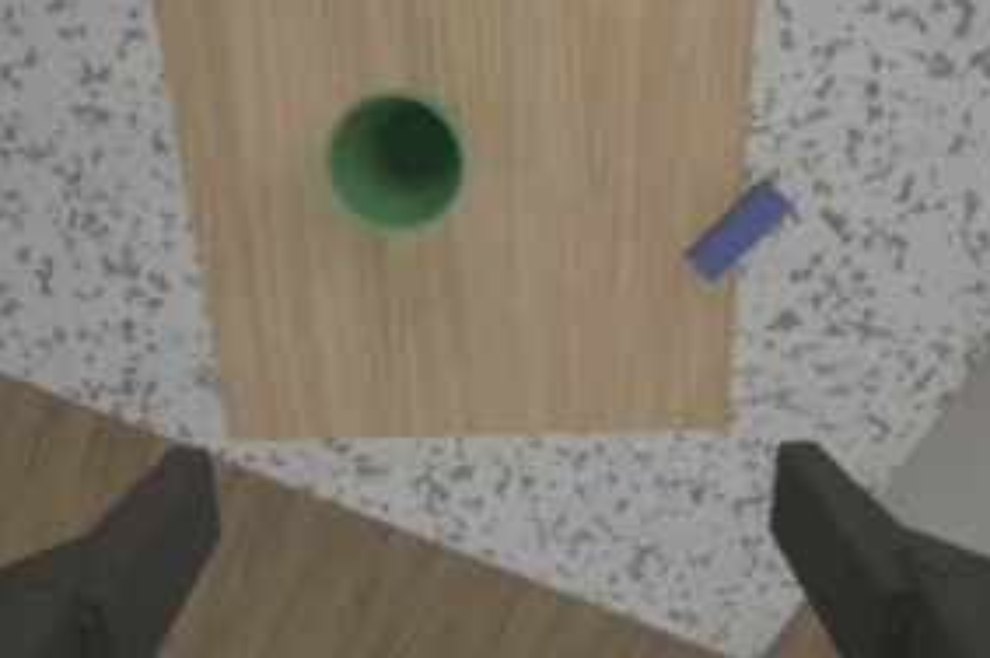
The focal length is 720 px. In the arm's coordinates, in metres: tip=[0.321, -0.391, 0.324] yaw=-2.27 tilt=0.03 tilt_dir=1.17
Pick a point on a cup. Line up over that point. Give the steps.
Cup: at (397, 159)
Spot straight below the gripper: (509, 147)
Offset right in the picture ≈ -0.067 m
Offset up in the picture ≈ -0.006 m
Picture right, in the arm's axes = (cos(yaw), sin(yaw)) = (cos(-2.27), sin(-2.27)) = (-0.644, -0.765)
Picture up, in the arm's axes = (-sin(yaw), cos(yaw)) = (0.765, -0.644)
Move = offset right * picture right + offset up * picture up = -0.067 * (-0.644, -0.765) + (-0.006) * (0.765, -0.644) = (0.039, 0.055) m
Target = tip + move = (0.321, -0.391) + (0.039, 0.055) = (0.360, -0.336) m
Distance to move = sqrt(0.039^2 + 0.055^2) = 0.067 m
Lined up before the move (within 0.02 m)? 0.067 >= 0.02, so no
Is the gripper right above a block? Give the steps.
Block: at (739, 229)
Spot straight below the gripper: (509, 147)
Offset right in the picture ≈ 0.137 m
Offset up in the picture ≈ -0.047 m
Picture right, in the arm's axes = (cos(yaw), sin(yaw)) = (cos(-2.27), sin(-2.27)) = (-0.644, -0.765)
Picture up, in the arm's axes = (-sin(yaw), cos(yaw)) = (0.765, -0.644)
Move = offset right * picture right + offset up * picture up = 0.137 * (-0.644, -0.765) + (-0.047) * (0.765, -0.644) = (-0.124, -0.075) m
Target = tip + move = (0.321, -0.391) + (-0.124, -0.075) = (0.197, -0.466) m
Distance to move = sqrt((-0.124)^2 + (-0.075)^2) = 0.145 m
Lined up (within 0.02 m)? 0.145 >= 0.02, so no
